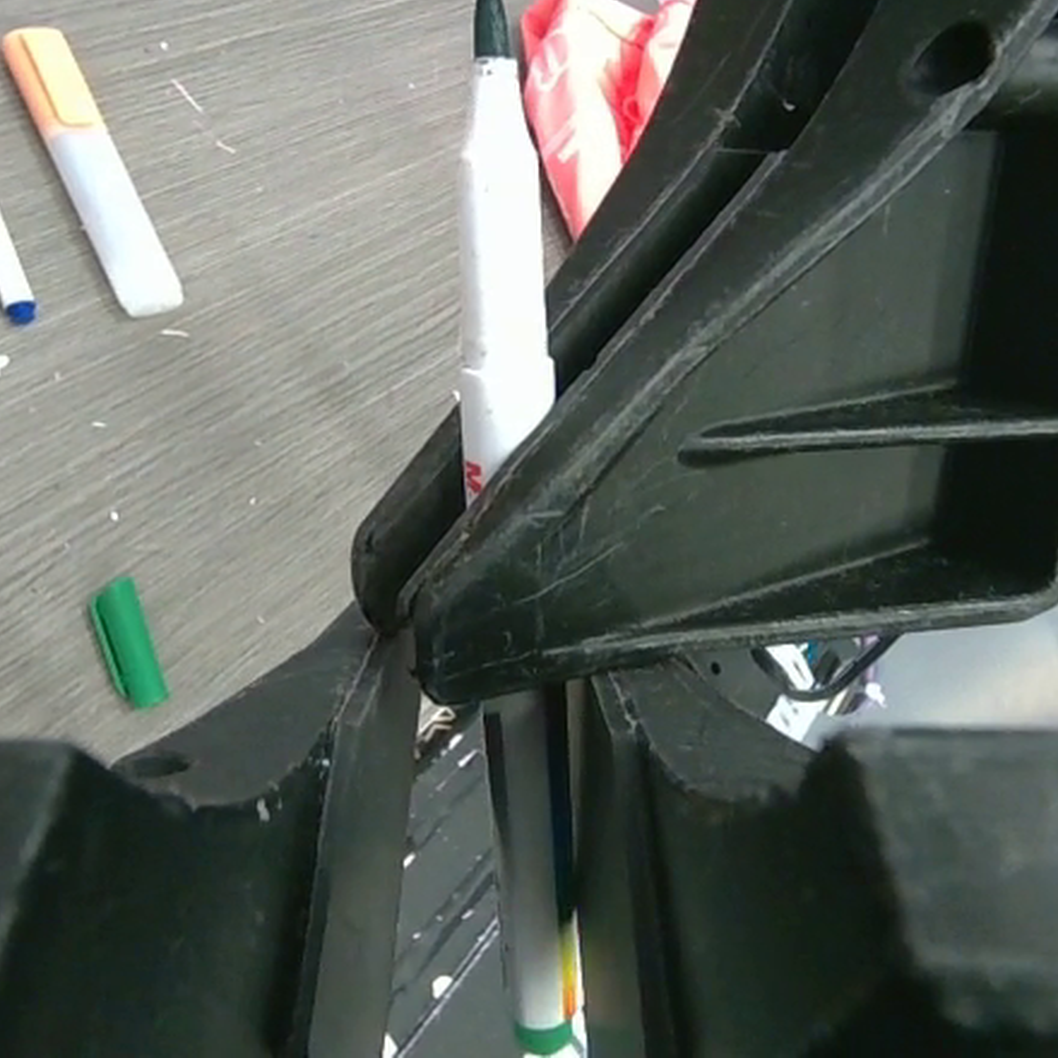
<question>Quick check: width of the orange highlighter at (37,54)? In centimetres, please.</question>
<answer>2.3 centimeters.</answer>
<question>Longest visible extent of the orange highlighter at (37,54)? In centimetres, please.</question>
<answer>11.6 centimeters.</answer>
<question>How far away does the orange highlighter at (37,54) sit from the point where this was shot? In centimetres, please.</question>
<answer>34.3 centimeters.</answer>
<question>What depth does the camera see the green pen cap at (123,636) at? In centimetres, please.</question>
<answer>29.9 centimeters.</answer>
